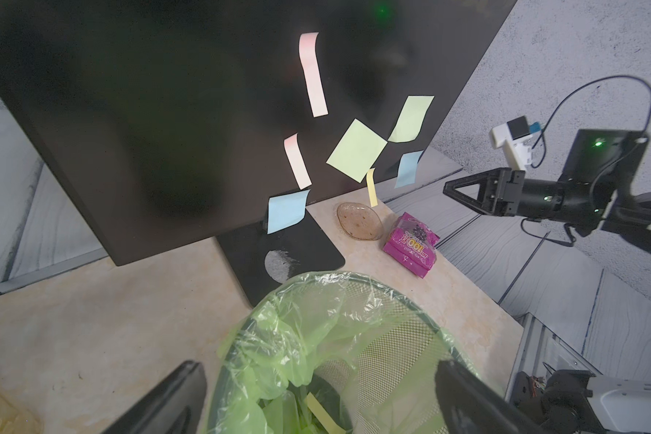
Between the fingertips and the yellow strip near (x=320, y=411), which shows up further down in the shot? the yellow strip near (x=320, y=411)
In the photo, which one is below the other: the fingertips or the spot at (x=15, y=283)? the fingertips
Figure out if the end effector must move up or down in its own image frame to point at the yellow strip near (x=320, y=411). down
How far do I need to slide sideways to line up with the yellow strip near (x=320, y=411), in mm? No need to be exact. 18 mm right
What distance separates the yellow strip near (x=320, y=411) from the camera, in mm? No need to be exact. 377 mm
